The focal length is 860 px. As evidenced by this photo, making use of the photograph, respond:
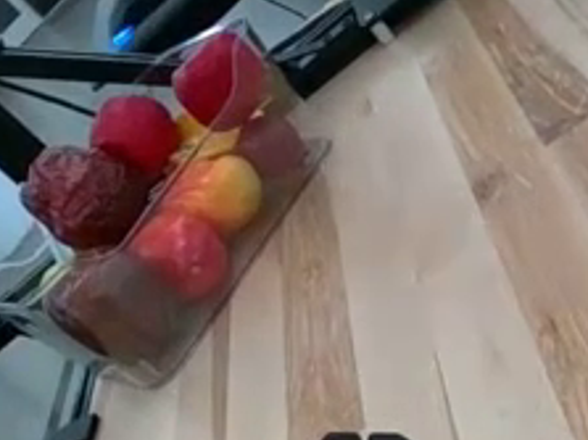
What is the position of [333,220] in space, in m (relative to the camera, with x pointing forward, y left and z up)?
(0.556, -0.025, -0.001)

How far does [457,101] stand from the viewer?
55.1cm

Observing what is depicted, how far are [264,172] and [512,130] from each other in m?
0.190

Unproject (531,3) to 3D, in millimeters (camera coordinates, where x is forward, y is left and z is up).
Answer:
(578, -153, 138)

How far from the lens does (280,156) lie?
614mm

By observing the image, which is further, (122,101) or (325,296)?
(122,101)

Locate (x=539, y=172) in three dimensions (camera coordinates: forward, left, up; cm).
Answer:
(43.7, -12.3, 2.3)

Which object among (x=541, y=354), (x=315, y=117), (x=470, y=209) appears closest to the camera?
(x=541, y=354)

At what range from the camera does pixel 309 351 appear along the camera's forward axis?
466 millimetres

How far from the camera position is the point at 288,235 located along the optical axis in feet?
1.922

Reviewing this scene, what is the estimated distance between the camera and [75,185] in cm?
60.6

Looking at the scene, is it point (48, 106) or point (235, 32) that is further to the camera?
point (48, 106)

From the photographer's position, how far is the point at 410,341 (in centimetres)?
41.3

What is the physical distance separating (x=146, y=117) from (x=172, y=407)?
0.231 m

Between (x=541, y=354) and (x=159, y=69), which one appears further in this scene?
(x=159, y=69)

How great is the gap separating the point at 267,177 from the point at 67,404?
228mm

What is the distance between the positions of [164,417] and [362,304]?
0.155m

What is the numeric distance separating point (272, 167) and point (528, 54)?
0.186 metres

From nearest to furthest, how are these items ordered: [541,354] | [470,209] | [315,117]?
[541,354] → [470,209] → [315,117]

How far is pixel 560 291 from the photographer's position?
366mm

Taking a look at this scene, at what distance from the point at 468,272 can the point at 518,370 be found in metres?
0.079

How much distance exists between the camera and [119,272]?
1.745 ft

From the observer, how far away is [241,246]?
1.965ft
